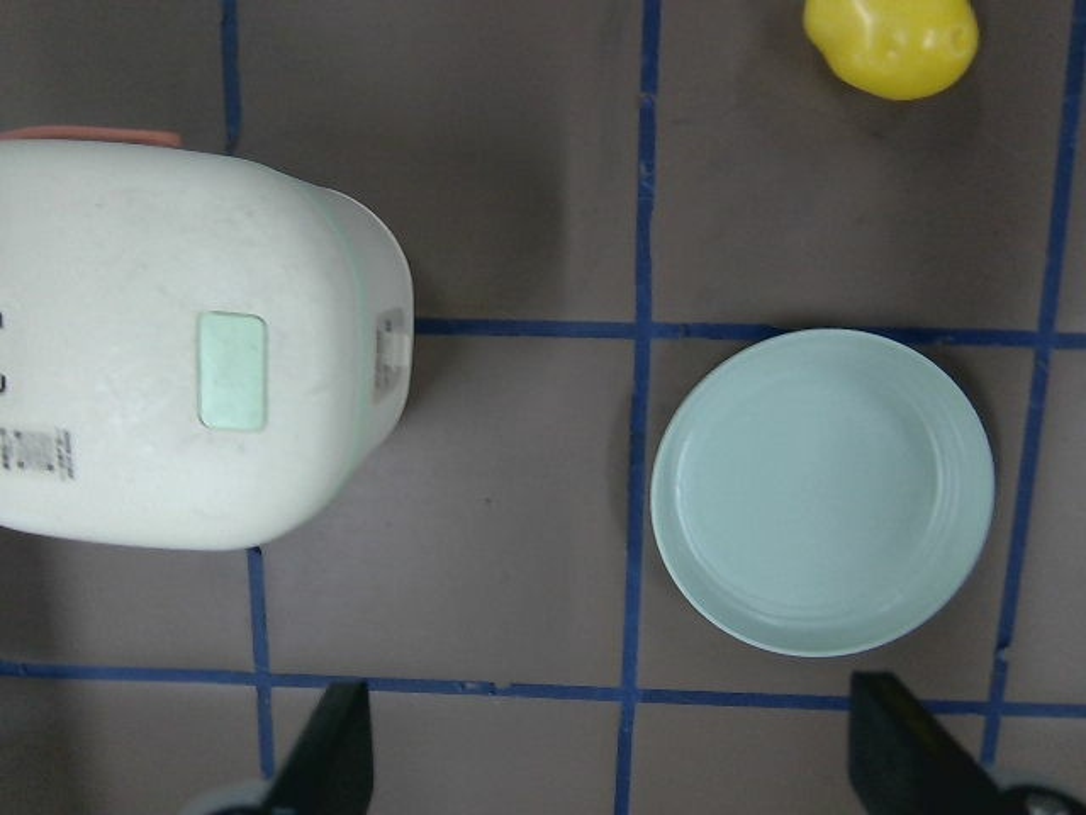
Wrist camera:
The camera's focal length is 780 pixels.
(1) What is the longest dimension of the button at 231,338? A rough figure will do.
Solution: approx. 4 cm
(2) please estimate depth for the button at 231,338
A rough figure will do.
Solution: approx. 29 cm
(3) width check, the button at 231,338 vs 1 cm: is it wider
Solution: yes
